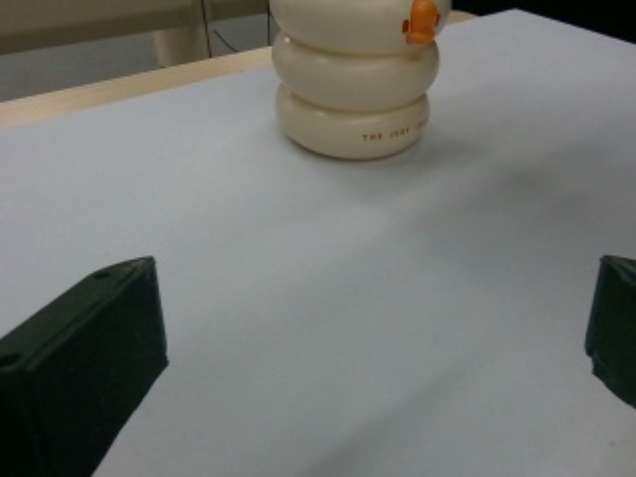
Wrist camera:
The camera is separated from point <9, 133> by 11.6 inches.
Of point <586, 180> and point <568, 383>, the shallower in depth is point <568, 383>.
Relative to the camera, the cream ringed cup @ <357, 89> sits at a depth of 9.5 inches.
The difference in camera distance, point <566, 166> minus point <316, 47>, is 1.7 inches.
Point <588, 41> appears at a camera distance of 18.4 inches.
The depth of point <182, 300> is 7.7 inches.
